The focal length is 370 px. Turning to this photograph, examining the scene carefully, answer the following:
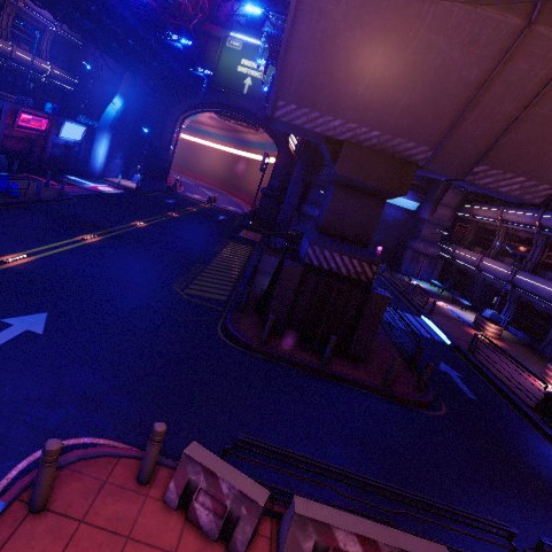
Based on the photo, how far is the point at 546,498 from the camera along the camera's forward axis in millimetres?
10459

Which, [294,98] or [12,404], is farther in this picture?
[294,98]

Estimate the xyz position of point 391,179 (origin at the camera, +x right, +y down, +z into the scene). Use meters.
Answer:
(4.09, -3.47, 12.93)

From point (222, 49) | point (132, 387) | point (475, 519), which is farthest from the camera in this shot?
point (222, 49)

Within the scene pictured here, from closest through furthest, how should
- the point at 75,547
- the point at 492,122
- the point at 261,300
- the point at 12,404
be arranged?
the point at 75,547, the point at 12,404, the point at 492,122, the point at 261,300

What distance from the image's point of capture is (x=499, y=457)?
11.6m

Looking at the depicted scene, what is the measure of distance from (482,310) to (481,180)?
23333mm

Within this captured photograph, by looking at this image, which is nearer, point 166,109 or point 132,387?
point 132,387

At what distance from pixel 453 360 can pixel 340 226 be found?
32.5 feet

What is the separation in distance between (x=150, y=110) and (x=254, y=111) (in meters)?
11.6

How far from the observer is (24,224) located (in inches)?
646

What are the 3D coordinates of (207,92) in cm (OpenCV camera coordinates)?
(-700, -1866, 3525)

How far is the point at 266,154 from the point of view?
30.2 metres

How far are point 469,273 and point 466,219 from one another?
7005mm

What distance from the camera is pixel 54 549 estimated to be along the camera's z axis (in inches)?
198

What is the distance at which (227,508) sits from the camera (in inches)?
231

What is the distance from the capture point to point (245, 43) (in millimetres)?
36584

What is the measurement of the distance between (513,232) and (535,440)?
76.8ft

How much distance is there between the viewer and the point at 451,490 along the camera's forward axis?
9373 millimetres

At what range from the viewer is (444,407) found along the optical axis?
13.4 meters

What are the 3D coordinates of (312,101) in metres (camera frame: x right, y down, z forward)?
(1.20, -5.79, 11.67)

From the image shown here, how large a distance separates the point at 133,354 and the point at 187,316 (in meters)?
3.41
